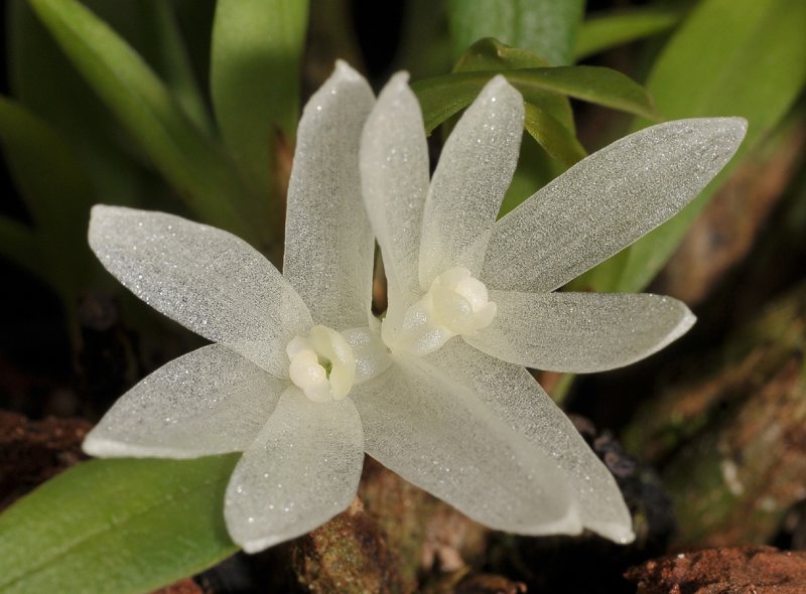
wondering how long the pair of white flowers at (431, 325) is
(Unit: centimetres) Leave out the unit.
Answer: 2.5
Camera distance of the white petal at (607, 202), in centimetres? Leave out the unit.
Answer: 5.1
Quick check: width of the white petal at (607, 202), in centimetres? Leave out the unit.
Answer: 0.3
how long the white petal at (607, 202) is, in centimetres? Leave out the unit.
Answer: 1.1
